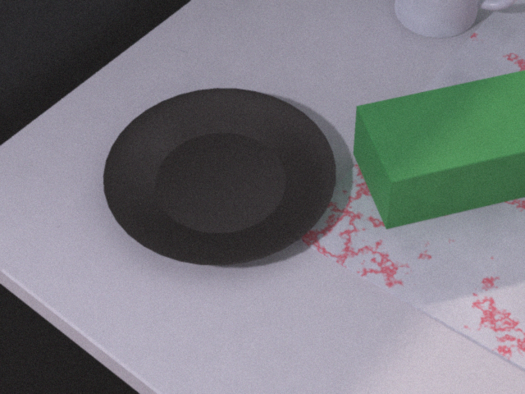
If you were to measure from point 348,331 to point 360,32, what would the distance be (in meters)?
0.33

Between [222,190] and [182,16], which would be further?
[182,16]

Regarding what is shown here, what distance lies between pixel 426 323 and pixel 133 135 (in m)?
0.30

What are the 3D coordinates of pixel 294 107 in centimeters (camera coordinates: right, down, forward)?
(2.7, -7.7, 96.6)

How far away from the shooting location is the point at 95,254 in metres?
0.89

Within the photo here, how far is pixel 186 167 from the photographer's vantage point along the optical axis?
942 mm

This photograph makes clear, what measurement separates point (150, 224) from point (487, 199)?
10.82 inches

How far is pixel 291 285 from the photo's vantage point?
0.87 meters

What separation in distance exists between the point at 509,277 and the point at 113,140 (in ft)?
1.17

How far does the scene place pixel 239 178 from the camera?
0.93 metres

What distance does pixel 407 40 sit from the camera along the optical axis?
104.5 centimetres

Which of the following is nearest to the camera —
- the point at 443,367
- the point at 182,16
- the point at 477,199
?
the point at 443,367

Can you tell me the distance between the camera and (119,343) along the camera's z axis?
33.08 inches

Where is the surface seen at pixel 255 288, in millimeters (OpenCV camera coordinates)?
(-5, 72, 870)

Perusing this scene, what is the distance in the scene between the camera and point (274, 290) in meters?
0.87

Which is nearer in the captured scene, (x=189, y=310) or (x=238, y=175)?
(x=189, y=310)

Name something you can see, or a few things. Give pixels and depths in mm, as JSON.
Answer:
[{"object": "plate", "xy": [219, 176], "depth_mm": 935}]

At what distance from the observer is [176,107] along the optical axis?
972 millimetres
